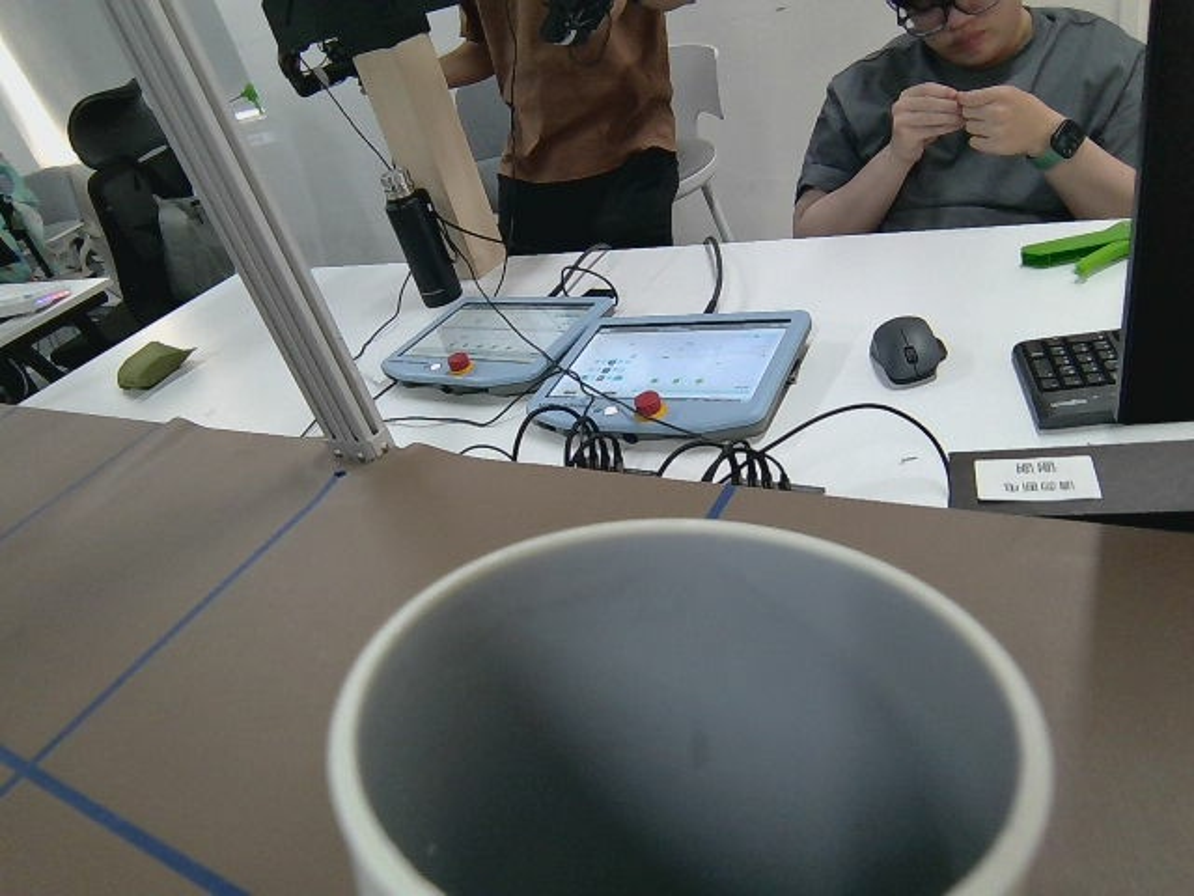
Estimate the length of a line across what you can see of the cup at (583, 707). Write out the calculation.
Actual span ~ 8.2 cm
Endpoints: (336, 707), (1036, 707)
Span in pixels = 1036 - 336 = 700 px
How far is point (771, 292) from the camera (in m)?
1.164
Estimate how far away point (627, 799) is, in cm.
16.2
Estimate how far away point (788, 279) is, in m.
1.182
